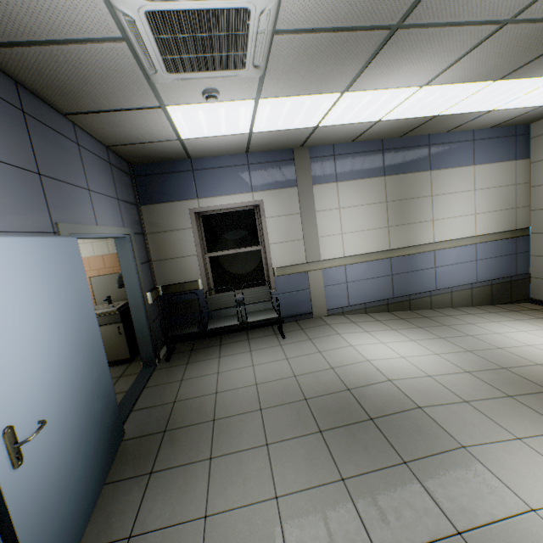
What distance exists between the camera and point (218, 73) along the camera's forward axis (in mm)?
2301

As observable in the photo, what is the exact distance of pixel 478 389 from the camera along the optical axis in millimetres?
2889

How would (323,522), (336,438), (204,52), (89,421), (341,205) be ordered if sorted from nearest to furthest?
(323,522), (204,52), (89,421), (336,438), (341,205)

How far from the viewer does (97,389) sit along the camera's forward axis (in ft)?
7.77

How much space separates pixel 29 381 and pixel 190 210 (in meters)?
3.74

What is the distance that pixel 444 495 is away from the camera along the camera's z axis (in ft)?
5.88

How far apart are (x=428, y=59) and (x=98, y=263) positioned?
17.8 ft

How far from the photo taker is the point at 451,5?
1974 millimetres

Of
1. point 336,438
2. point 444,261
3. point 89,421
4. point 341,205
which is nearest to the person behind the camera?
point 89,421

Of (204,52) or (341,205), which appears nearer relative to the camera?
(204,52)

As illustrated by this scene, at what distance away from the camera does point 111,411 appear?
257cm

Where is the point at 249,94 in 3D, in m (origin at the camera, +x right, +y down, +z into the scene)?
(-0.23, -1.85, 2.84)

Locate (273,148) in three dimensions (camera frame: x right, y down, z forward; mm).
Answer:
(38, -2205, 4883)

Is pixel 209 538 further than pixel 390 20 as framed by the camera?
No

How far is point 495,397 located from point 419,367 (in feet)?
2.50

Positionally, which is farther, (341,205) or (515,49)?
(341,205)

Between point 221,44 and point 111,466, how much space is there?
3535 millimetres

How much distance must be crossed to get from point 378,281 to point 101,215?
4.98 meters

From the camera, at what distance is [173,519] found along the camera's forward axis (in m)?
1.88

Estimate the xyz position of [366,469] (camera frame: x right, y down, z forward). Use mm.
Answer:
(722, 1499, 2055)

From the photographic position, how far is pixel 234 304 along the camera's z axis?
5.03 metres

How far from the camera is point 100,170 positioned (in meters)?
3.44

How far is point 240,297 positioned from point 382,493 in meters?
3.80
